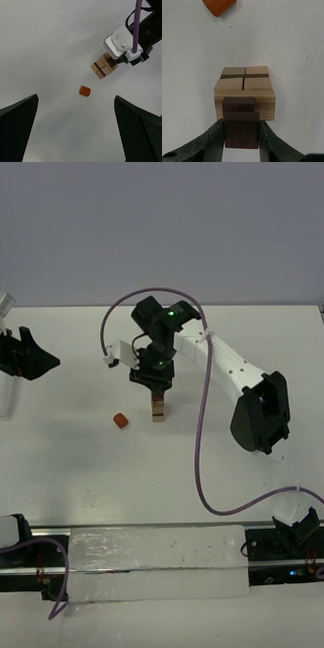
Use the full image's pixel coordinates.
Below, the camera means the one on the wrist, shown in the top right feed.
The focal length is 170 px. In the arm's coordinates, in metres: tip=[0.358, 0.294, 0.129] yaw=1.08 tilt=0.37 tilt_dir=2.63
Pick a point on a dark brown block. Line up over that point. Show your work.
Dark brown block: pixel (241, 131)
Spot straight below the gripper: (241, 122)
Offset right in the picture ≈ 0.000 m
Offset up in the picture ≈ 0.001 m
Picture right, in the arm's axes = (cos(yaw), sin(yaw)) = (cos(1.08), sin(1.08)) = (0.471, 0.882)
Picture up, in the arm's axes = (-sin(yaw), cos(yaw)) = (-0.882, 0.471)
Move = offset right × picture right + offset up × picture up = 0.000 × (0.471, 0.882) + 0.001 × (-0.882, 0.471) = (-0.001, 0.000) m
Target = tip + move = (0.358, 0.294) + (-0.001, 0.000) = (0.357, 0.294) m
Distance to move = √((-0.001)² + 0.000²) = 0.001 m
Lined up before moving (within 0.02 m)? 0.001 < 0.02, so yes
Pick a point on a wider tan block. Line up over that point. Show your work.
Wider tan block: pixel (267, 106)
Spot straight below the gripper: (241, 122)
Offset right in the picture ≈ 0.024 m
Offset up in the picture ≈ 0.002 m
Picture right, in the arm's axes = (cos(yaw), sin(yaw)) = (cos(1.08), sin(1.08)) = (0.471, 0.882)
Picture up, in the arm's axes = (-sin(yaw), cos(yaw)) = (-0.882, 0.471)
Move = offset right × picture right + offset up × picture up = 0.024 × (0.471, 0.882) + 0.002 × (-0.882, 0.471) = (0.010, 0.022) m
Target = tip + move = (0.358, 0.294) + (0.010, 0.022) = (0.368, 0.316) m
Distance to move = √(0.010² + 0.022²) = 0.024 m
Lined up before moving (within 0.02 m)? 0.024 ≥ 0.02, so no
